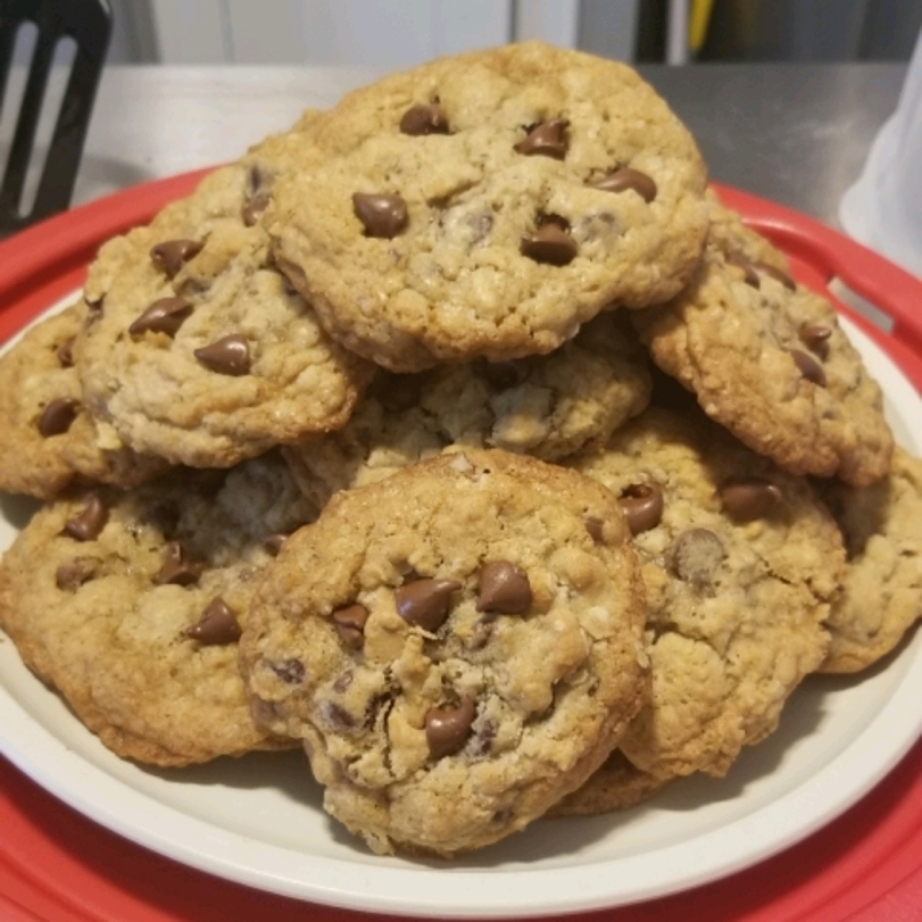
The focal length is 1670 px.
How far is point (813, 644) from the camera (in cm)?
33.1
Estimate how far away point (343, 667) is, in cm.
30.4
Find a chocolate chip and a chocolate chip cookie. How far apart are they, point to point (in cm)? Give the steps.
Chocolate chip: at (426, 601), depth ~ 29.7 cm
Chocolate chip cookie: at (492, 208), depth ~ 32.3 cm
Gap across the image ~ 7.5 cm
Depth gap = 32.3 - 29.7 = 2.6 cm
Straight-line distance = sqrt(gap across the image**2 + depth gap**2) = sqrt(7.5**2 + 2.6**2) = 7.9 cm
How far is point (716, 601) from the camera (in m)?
0.326
